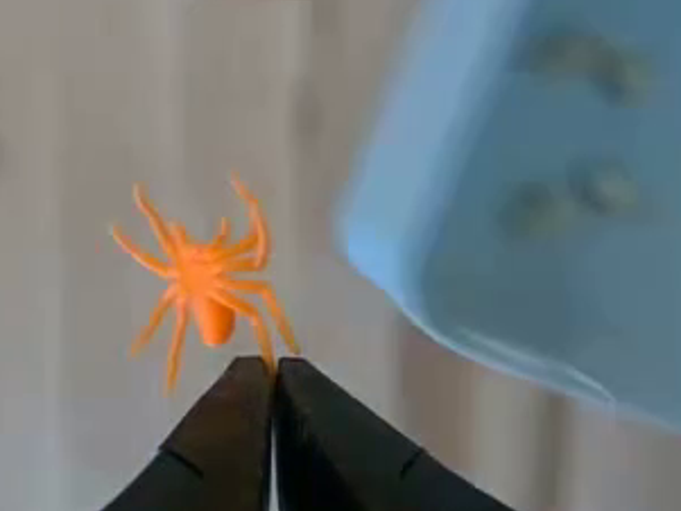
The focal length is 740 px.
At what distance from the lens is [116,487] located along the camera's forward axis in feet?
0.92

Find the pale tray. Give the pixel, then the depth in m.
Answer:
(657,105), 0.328 m

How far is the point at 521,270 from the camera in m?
0.32

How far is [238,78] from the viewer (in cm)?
26.9

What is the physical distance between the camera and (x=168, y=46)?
0.26 meters

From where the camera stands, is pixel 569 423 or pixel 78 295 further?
pixel 569 423

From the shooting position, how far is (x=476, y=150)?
0.30 meters

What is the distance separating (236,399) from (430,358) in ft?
0.78

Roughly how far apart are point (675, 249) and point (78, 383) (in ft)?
0.80

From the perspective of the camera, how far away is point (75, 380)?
10.50 inches

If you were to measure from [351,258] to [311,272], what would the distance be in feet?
0.06

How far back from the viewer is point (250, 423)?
0.263ft

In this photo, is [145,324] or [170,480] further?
[145,324]

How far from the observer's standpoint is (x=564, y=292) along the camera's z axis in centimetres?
32.9

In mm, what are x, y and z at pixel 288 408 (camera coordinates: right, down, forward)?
(-6, 18, 88)

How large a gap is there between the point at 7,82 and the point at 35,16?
2.5 cm

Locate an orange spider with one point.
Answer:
[204, 281]

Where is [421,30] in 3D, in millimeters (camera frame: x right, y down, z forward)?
(30, -86, 290)
